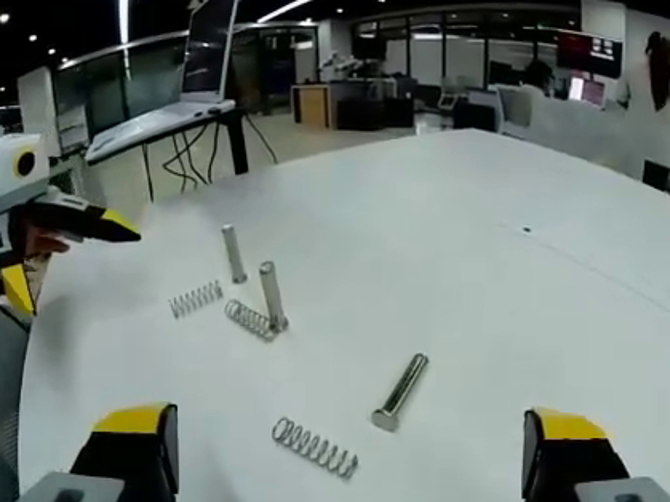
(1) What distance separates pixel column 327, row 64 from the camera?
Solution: 500 cm
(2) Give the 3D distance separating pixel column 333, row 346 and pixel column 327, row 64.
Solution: 570 cm
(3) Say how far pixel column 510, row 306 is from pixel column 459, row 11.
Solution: 625 cm
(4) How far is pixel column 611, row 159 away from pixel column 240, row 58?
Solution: 600 cm
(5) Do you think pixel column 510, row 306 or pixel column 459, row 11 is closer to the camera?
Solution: pixel column 510, row 306
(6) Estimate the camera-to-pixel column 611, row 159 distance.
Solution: 82 cm
